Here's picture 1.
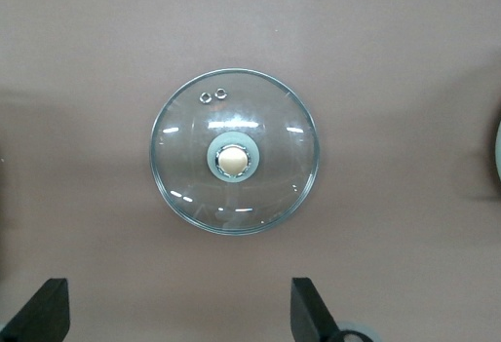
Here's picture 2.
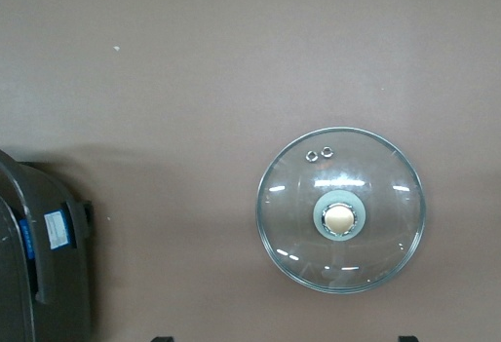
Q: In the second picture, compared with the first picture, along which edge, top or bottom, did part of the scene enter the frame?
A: Top
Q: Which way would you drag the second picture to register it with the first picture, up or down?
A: Up
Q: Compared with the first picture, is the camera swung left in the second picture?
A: Yes
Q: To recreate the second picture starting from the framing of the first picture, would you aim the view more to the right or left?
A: Left
